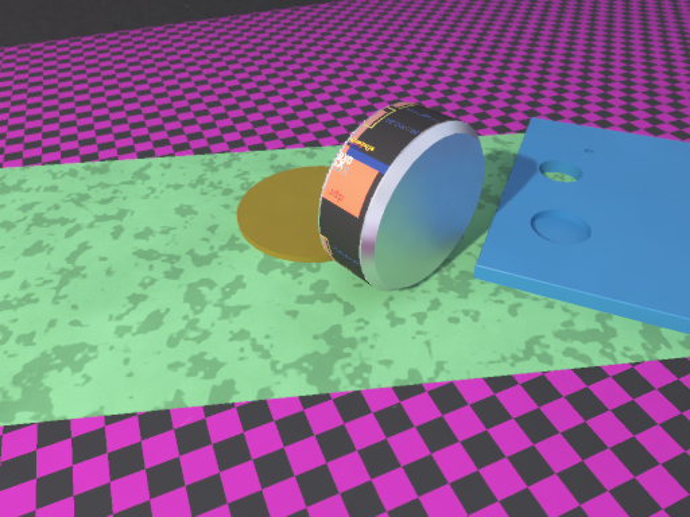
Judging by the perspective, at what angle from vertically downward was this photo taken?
About 49°

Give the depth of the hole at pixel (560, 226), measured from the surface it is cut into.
About 0.5 cm

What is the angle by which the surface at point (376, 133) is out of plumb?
About 67°

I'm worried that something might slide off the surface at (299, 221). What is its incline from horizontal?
About 0°

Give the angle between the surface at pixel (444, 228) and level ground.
About 90°

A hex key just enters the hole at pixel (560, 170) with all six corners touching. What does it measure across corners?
About 2.6 cm

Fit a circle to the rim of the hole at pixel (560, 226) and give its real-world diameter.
About 3.2 cm

